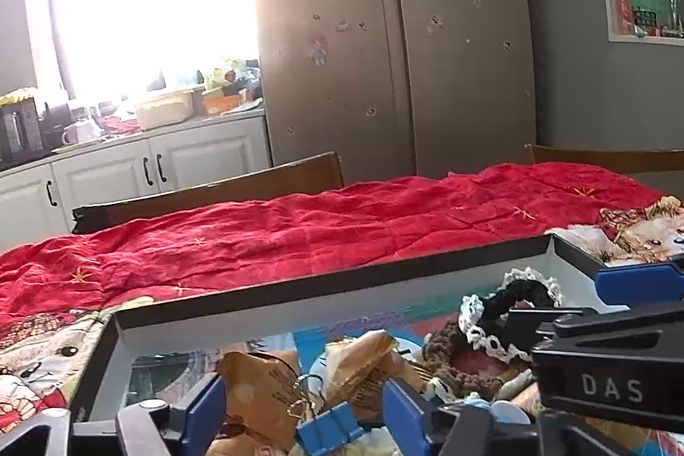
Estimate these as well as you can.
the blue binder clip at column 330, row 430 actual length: 2.5 cm
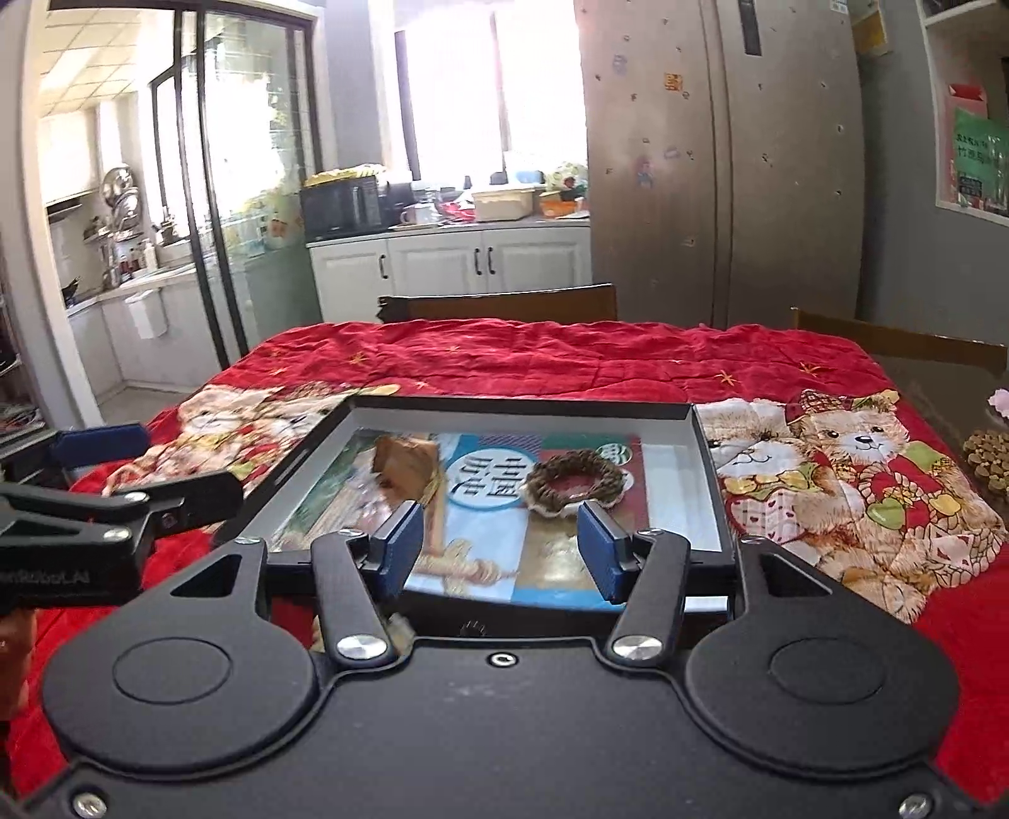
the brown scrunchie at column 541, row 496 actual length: 7.3 cm
